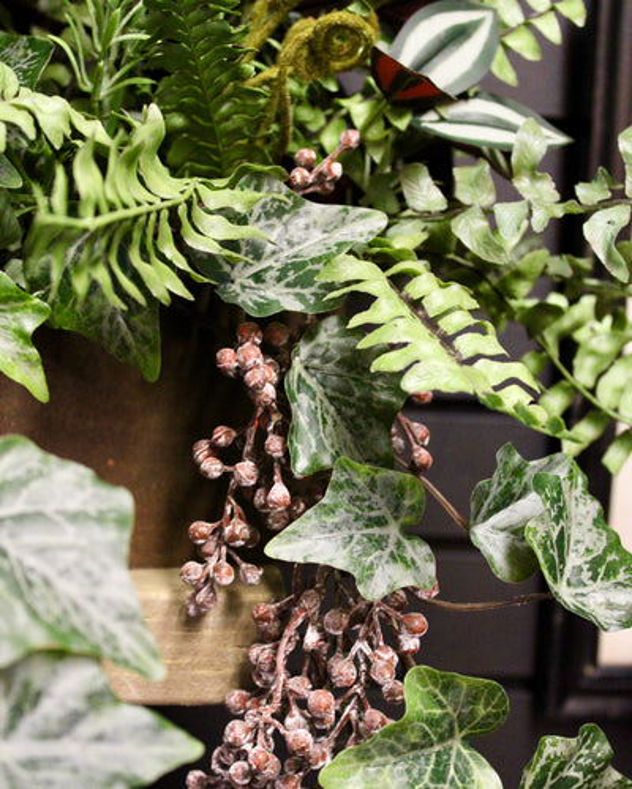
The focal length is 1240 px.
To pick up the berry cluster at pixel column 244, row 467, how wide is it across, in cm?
about 4.4 cm
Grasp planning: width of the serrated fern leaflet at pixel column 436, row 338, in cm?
about 4.0 cm
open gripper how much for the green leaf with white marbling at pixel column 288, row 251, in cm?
about 5.7 cm
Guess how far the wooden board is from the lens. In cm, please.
about 46.5 cm
